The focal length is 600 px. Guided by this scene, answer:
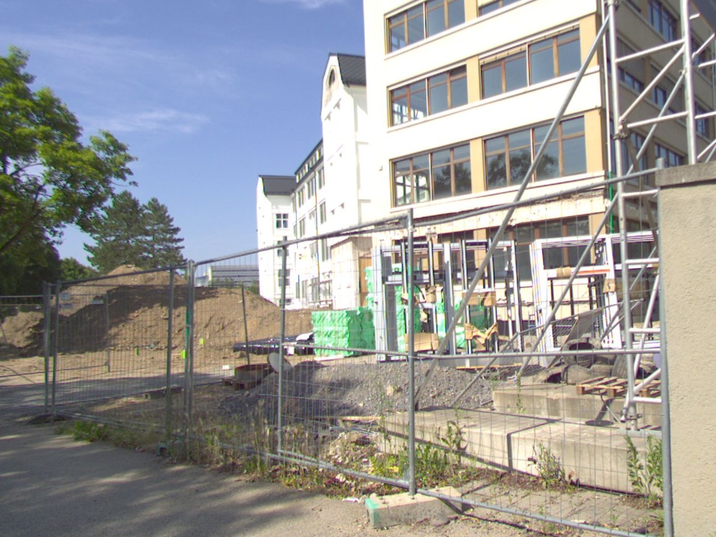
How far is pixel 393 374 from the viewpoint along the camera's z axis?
8705 millimetres

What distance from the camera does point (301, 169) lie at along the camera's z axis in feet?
263

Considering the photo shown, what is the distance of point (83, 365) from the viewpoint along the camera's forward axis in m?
19.1

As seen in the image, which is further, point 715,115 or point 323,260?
point 323,260

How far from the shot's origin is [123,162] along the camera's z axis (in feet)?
87.4

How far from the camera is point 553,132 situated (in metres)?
4.78

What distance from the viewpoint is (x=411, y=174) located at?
31.0 m

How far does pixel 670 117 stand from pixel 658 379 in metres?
4.10

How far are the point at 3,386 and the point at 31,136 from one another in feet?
38.6

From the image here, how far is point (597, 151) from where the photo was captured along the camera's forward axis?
77.1 ft

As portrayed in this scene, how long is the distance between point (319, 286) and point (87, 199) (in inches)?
1672

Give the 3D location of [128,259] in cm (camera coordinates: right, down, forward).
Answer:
(-2949, -112, 8220)

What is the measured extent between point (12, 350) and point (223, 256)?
72.1ft

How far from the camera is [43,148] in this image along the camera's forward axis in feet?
85.7

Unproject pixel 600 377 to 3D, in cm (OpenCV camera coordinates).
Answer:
(286, 125, 673)

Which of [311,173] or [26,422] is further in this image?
[311,173]

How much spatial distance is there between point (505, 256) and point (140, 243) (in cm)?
7901

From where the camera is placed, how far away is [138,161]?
1056 inches

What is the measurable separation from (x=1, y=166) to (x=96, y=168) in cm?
348

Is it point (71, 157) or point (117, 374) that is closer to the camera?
point (117, 374)

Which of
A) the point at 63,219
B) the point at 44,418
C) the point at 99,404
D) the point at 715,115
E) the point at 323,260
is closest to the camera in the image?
the point at 715,115

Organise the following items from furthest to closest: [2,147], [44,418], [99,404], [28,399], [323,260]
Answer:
[323,260]
[2,147]
[28,399]
[99,404]
[44,418]

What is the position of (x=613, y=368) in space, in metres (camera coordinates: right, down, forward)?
(3.06, 1.17, 6.82)
